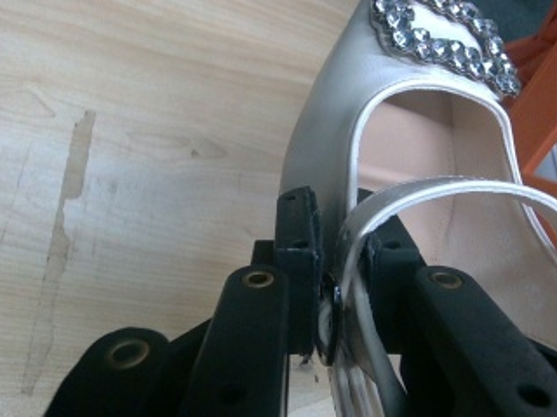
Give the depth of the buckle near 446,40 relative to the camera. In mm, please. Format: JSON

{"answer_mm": 153}

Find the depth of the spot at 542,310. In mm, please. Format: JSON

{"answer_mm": 135}

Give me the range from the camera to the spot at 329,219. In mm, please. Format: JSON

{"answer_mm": 113}

